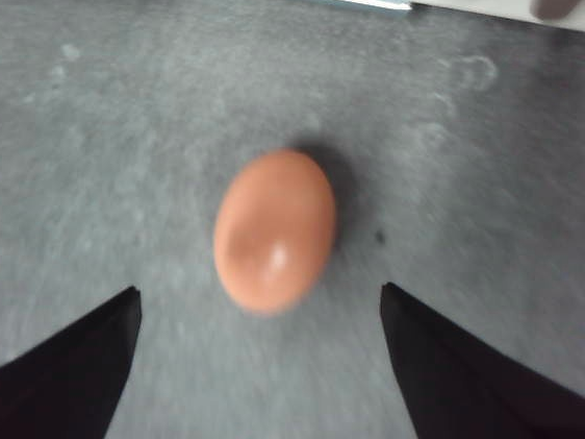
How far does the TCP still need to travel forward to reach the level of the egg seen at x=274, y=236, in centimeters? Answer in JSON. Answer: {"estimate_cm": 4}
